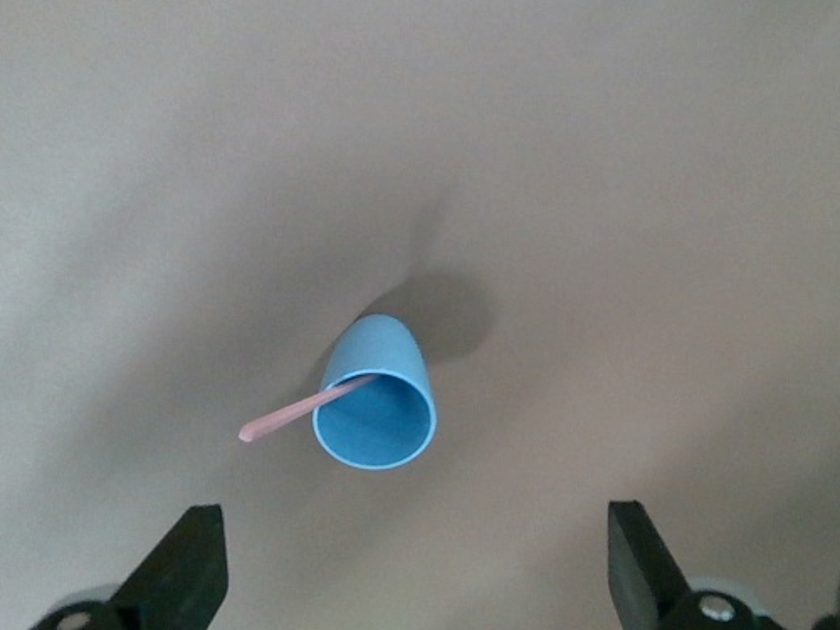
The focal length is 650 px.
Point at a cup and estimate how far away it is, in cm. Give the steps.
Pixel: (380, 425)
Opposite edges: (362, 467), (400, 322)
Size in the image = √((400 − 362)² + (467 − 322)²) = 150 px
Physical size ≈ 10.7 cm
Distance = focal length × physical size ÷ size in the image = 650 × 10.7 ÷ 150 = 46.4 cm
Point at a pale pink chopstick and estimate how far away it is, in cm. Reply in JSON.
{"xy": [257, 429], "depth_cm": 36.4}
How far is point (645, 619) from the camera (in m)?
0.117
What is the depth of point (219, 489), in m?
0.546
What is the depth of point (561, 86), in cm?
45.2
